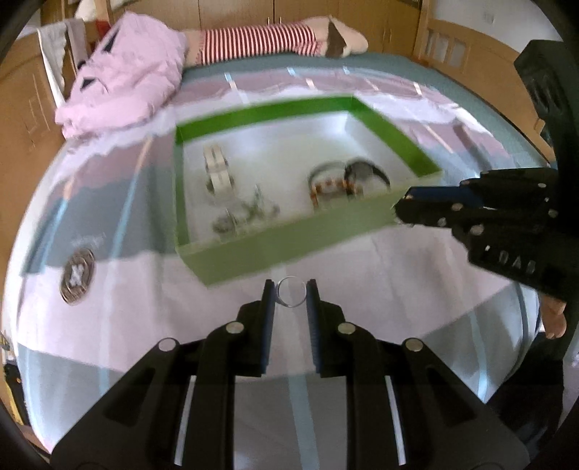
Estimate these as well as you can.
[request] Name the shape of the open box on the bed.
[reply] rectangular
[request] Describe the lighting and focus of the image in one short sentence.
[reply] The scene is brightly lit, with the bed and box looking slightly soft.
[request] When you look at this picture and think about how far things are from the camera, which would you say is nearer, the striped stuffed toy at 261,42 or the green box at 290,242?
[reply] The green box
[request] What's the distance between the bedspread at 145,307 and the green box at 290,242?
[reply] 15.5 centimeters
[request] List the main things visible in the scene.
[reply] bed, open box, jewellery, thin ring, pink cloth, striped plush, black grippers
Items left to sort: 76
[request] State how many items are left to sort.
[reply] There are 76 items left to sort.
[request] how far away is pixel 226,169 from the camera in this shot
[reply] 21.2 centimeters
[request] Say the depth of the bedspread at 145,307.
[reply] 17.3 centimeters
